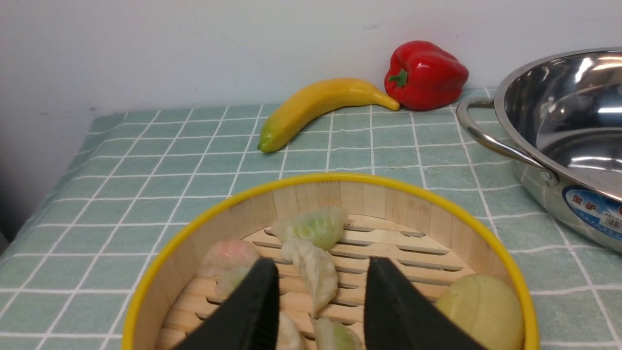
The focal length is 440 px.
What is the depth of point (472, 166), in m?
0.40
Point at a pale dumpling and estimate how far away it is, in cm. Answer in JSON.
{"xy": [312, 259], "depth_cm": 29.1}
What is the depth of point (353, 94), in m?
0.50
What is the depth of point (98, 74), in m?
0.55
